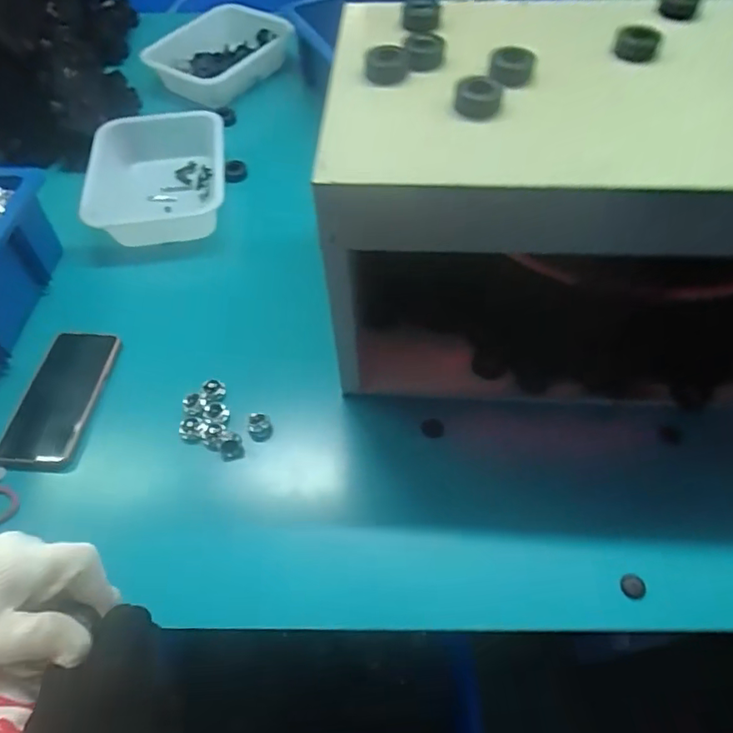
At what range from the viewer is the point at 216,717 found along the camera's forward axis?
2.638 feet

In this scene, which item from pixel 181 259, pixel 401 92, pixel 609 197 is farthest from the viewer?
pixel 181 259

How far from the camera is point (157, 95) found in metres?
1.037

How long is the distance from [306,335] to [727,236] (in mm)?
618

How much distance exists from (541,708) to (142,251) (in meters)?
1.254

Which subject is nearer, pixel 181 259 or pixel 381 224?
pixel 381 224

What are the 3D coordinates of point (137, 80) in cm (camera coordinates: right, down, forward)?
(-45.0, -56.3, 102.7)

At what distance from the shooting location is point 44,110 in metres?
0.873

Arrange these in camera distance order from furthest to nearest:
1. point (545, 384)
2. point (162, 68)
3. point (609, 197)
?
point (162, 68) > point (545, 384) > point (609, 197)

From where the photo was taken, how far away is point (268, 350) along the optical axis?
900 millimetres

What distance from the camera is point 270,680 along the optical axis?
0.842m

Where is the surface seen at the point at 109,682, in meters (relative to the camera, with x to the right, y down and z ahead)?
(-0.145, 0.178, 0.294)

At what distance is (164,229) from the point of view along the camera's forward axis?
73.9 centimetres

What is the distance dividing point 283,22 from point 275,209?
0.551 metres

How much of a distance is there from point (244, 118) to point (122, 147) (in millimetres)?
261

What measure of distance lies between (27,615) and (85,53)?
39.91 inches

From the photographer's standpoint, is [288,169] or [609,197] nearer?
[609,197]

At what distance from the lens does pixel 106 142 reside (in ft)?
2.801

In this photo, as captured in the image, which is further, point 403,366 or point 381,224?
point 403,366

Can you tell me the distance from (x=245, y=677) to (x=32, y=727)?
62.4 cm

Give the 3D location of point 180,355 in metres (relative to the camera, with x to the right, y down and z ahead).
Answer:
(-0.316, -0.019, 0.885)

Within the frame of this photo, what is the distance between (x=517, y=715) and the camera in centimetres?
118.3

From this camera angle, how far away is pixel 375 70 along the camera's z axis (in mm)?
463
